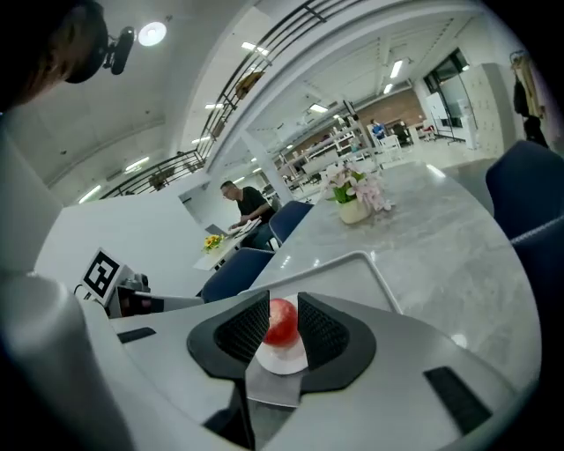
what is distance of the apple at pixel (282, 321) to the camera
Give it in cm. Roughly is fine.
around 17 centimeters
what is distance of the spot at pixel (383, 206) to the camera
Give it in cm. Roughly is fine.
around 37 centimeters
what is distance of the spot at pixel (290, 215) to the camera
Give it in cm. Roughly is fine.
around 79 centimeters
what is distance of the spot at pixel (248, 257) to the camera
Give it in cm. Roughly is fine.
around 59 centimeters
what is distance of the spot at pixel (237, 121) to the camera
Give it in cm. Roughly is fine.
around 245 centimeters
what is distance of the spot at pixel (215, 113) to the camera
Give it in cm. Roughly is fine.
around 284 centimeters
